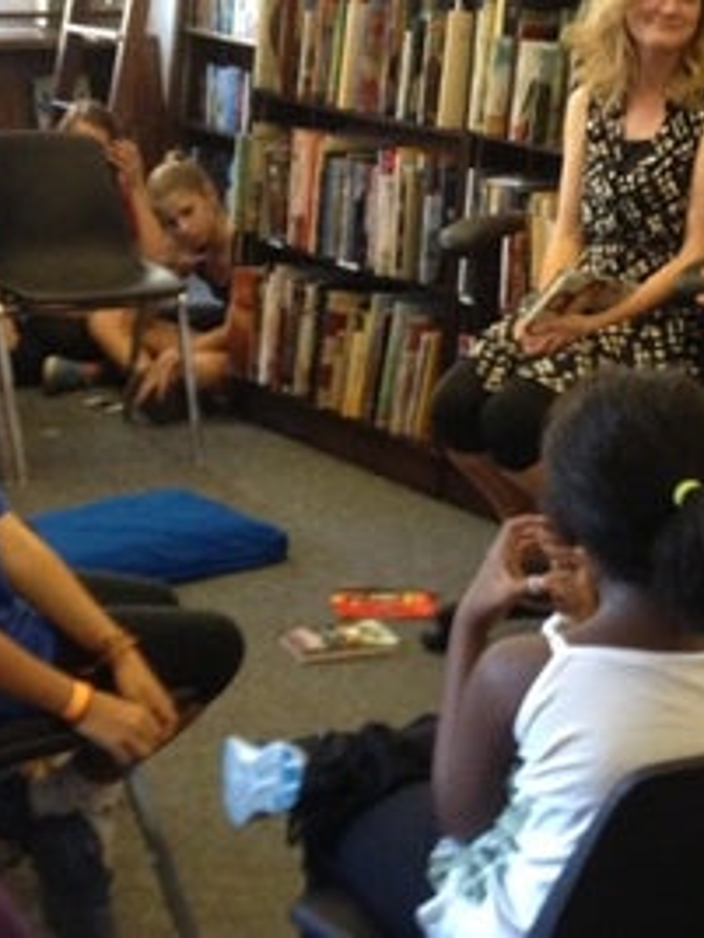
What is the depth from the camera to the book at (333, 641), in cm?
354.1
